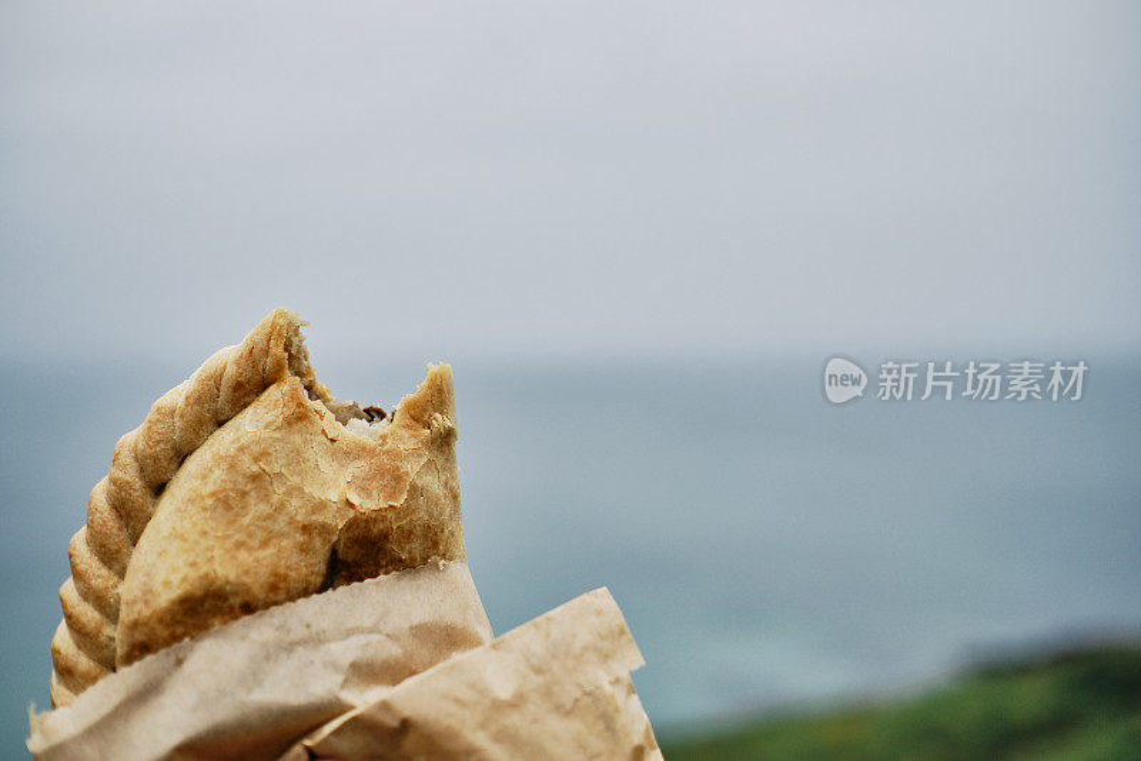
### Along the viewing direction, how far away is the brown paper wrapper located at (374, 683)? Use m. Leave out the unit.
0.290

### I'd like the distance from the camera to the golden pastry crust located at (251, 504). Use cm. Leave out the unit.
29.0

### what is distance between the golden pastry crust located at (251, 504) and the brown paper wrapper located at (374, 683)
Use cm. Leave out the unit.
5.0

